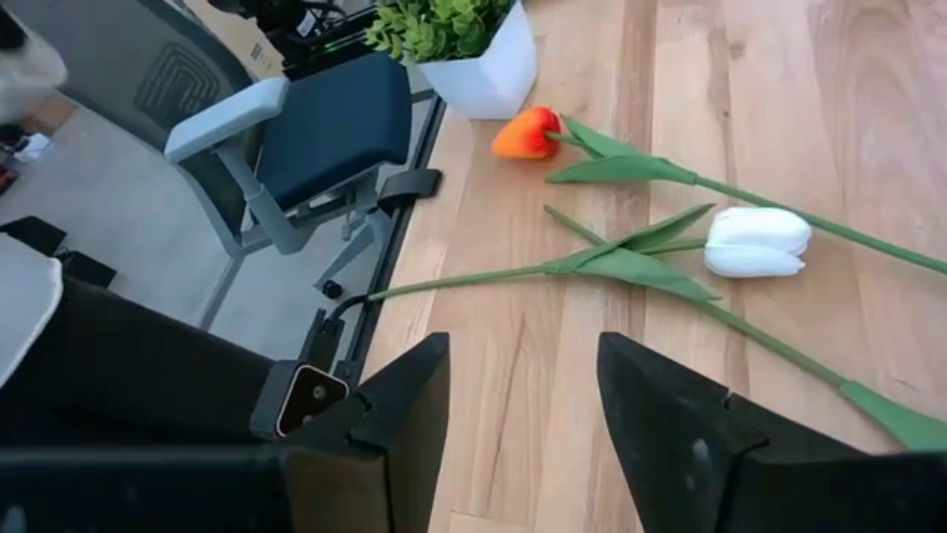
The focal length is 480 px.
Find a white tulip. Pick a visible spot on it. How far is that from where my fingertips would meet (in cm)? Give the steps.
Where the fingertips would meet: at (521, 351), depth ≈ 10.9 cm
White tulip: at (758, 242), depth ≈ 22.5 cm
Ahead = object depth - fingertip depth = 22.5 - 10.9 = 11.6 cm
Right of the fingertips ≈ 12.4 cm
Down from the fingertips ≈ -3.2 cm
Total distance = √(ahead² + right² + down²) = √(11.6² + 12.4² + (-3.2)²) = 17.3 cm
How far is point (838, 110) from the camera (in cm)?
26.4
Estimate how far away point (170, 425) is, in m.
0.663
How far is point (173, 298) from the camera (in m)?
2.091
